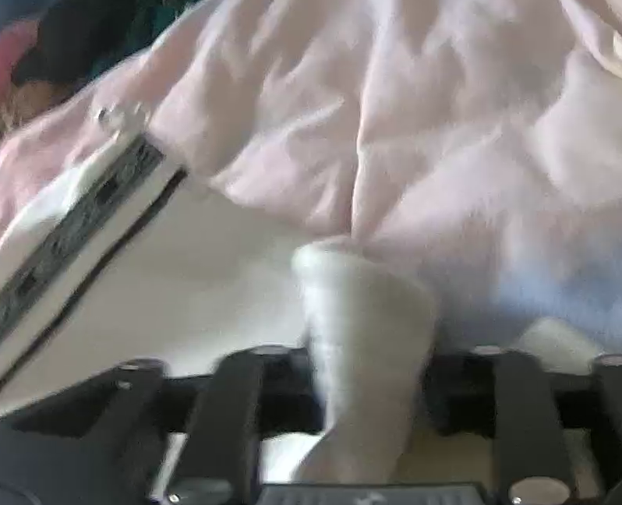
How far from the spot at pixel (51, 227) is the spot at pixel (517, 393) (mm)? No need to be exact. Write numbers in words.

One hundred twenty-nine millimetres.

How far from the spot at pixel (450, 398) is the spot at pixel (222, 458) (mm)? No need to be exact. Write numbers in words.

Thirty-nine millimetres.

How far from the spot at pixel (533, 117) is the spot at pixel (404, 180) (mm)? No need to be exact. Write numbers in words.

Fifty-six millimetres.

